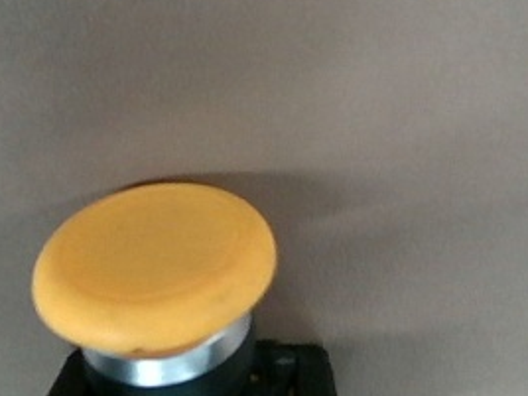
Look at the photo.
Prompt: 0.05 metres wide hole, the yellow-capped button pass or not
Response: Yes.

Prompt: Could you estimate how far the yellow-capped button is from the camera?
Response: About 0.118 metres.

